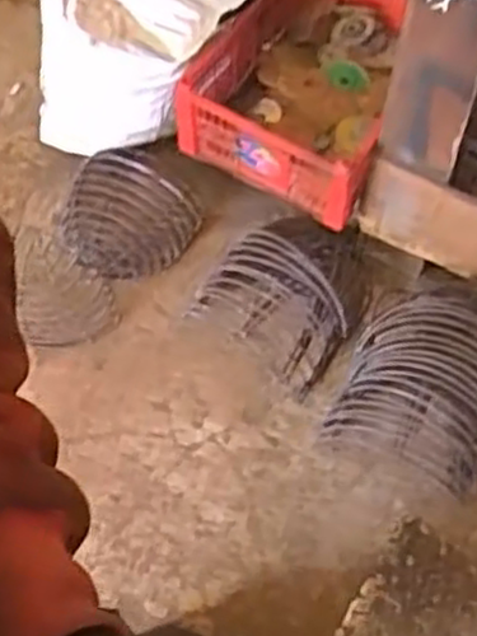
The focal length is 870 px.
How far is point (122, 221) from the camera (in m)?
1.49
